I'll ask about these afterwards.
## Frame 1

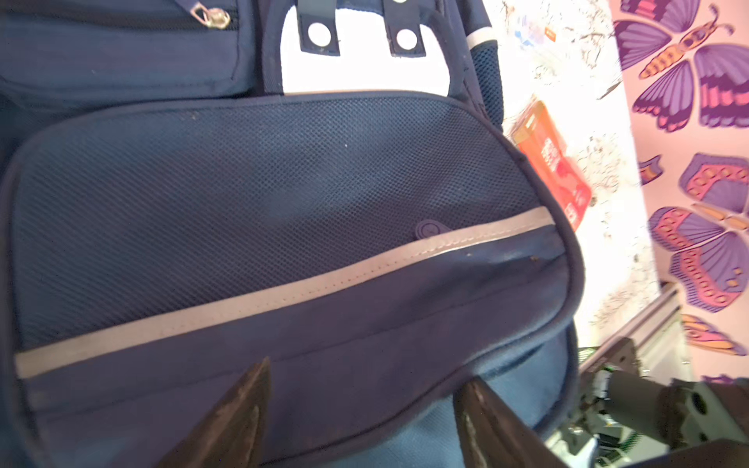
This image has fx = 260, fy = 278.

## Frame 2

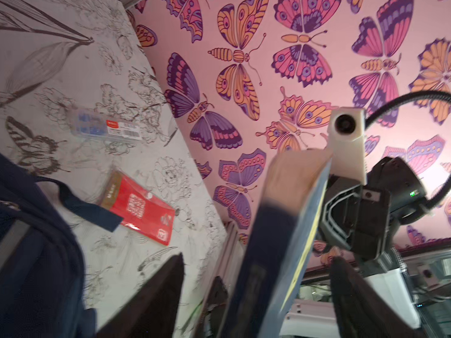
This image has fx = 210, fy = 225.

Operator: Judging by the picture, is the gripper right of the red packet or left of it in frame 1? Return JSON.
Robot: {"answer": "left"}
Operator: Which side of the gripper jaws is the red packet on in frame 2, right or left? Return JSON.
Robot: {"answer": "left"}
